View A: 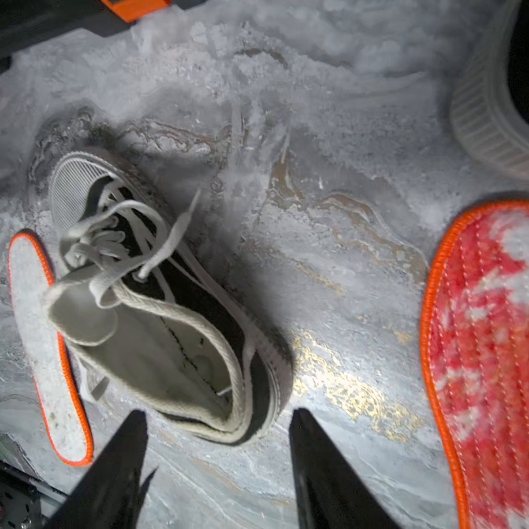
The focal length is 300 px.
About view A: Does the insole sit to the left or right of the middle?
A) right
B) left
B) left
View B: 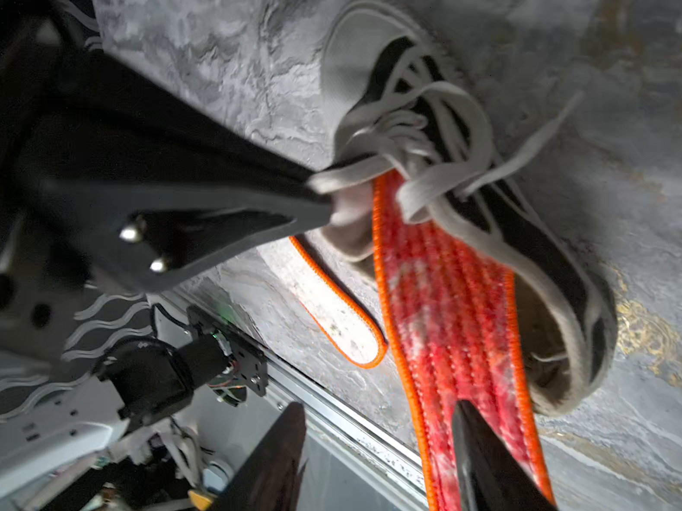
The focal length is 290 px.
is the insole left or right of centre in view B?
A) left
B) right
B) right
